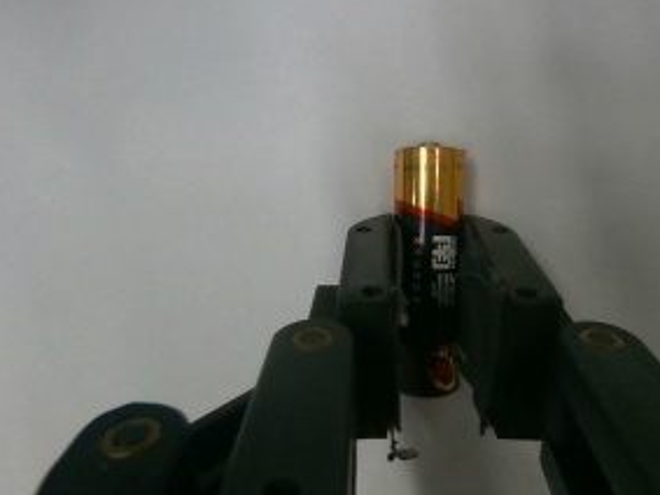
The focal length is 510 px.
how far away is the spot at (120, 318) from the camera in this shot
0.124 m
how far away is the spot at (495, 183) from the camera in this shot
0.109 m
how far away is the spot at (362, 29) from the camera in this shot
0.112 m
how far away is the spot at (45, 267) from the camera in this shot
0.126 m
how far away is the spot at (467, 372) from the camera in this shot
0.085 m
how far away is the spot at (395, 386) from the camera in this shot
0.076 m
